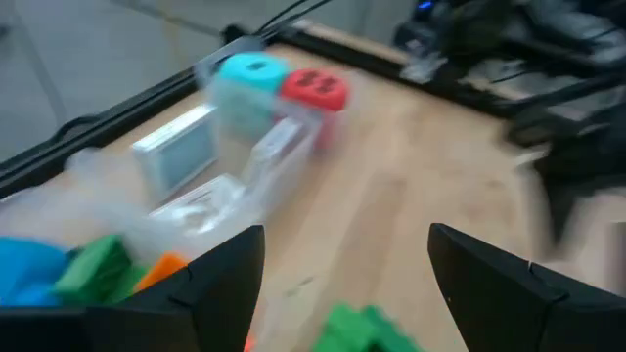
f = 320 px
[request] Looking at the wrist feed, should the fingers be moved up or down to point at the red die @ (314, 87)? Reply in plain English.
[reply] Head up to aim at the red die @ (314, 87).
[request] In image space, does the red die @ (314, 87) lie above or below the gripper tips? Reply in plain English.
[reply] The red die @ (314, 87) appears above the gripper tips in the camera image.
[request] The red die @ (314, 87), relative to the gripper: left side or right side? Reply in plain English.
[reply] For the red die @ (314, 87), it's left.
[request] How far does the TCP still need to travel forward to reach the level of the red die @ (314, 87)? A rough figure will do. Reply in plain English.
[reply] Still 303 millimetres.
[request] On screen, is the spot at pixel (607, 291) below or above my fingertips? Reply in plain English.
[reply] The spot at pixel (607, 291) appears below the fingertips in the 2D image.
